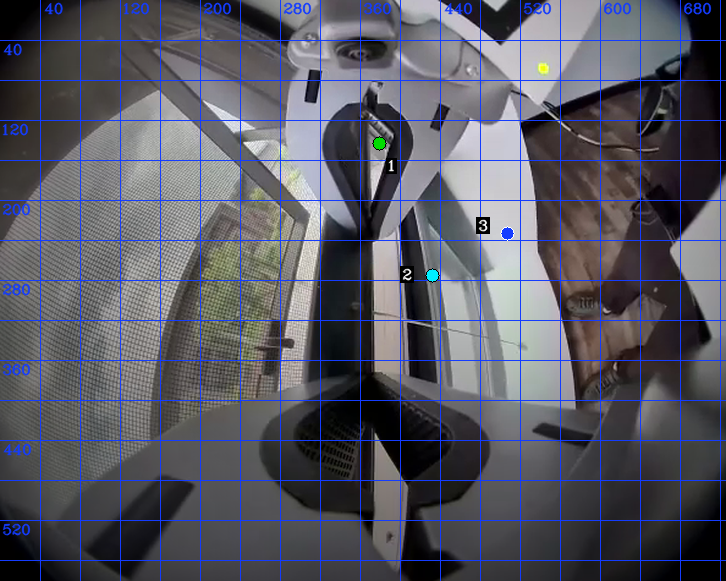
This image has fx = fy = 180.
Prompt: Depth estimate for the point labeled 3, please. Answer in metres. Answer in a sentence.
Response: It's roughly 0.608 m from the lens.

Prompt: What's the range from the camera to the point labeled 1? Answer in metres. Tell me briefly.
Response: 0.336 m from the camera.

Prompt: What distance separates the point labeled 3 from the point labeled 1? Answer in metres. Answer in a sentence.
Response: They're about 0.617 m apart.

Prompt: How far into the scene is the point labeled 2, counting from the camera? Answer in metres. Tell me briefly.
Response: About 0.220 m.

